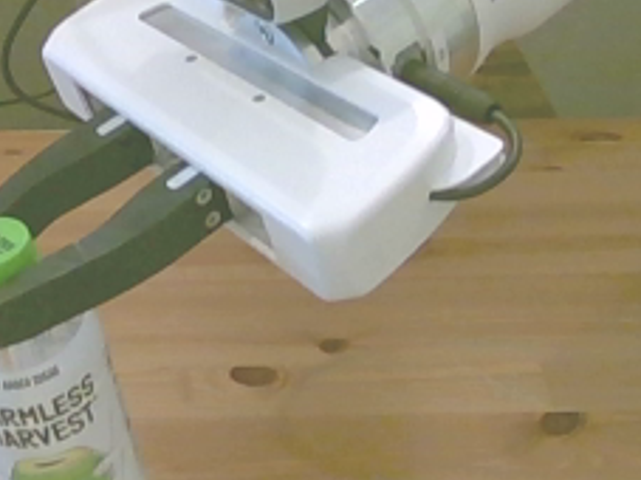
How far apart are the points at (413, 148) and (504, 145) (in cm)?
3.5
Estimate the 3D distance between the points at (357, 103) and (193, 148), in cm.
6.1
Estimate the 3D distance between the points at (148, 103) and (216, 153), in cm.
4.8
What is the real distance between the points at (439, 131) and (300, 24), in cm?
7.9
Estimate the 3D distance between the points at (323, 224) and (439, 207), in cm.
4.9
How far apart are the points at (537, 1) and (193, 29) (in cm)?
14.0
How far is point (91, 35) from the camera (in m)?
0.474
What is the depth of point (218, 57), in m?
0.439
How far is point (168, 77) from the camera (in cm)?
43.4
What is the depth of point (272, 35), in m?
0.431
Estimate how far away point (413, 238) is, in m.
0.371
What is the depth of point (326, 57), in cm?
41.5
